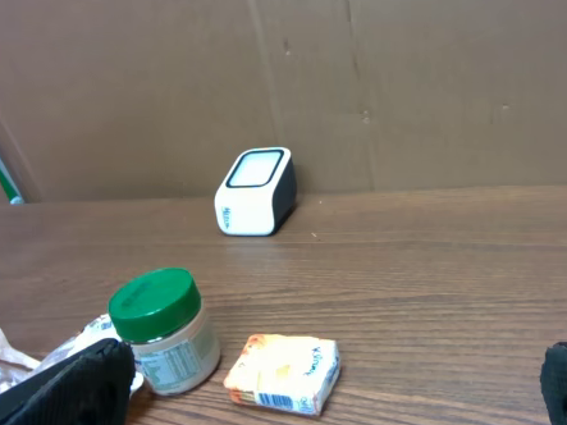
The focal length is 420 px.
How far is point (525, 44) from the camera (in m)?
0.51
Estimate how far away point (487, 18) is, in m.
0.51
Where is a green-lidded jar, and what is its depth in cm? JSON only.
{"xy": [158, 311], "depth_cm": 30.4}
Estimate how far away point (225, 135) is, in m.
0.70
